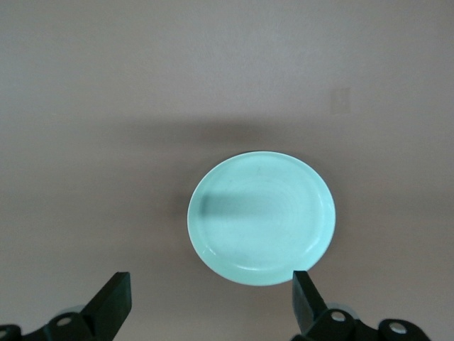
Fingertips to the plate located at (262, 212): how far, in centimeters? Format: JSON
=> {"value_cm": 20.1}
